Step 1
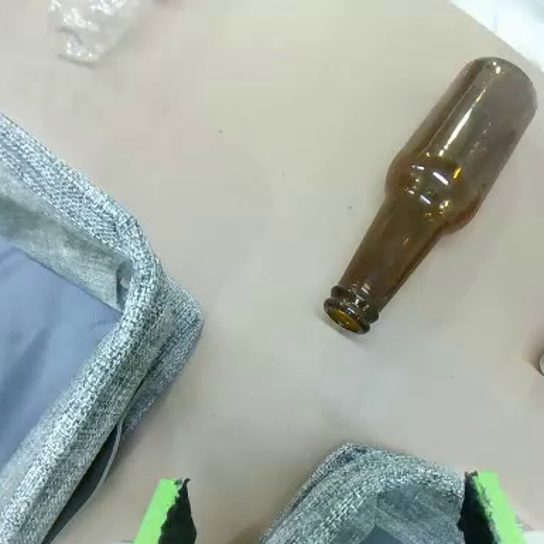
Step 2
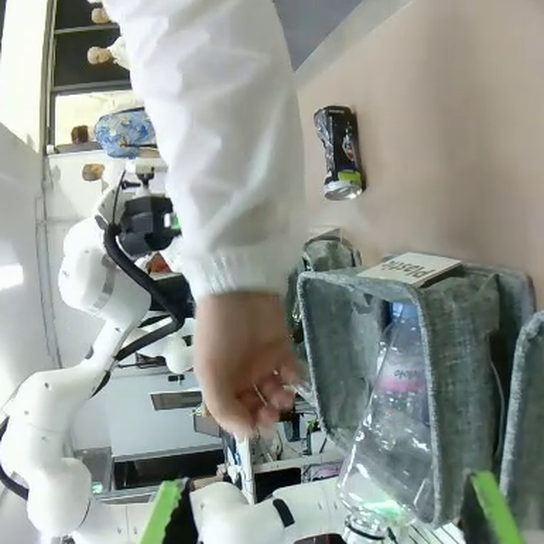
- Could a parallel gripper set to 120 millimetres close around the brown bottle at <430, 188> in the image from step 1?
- Yes
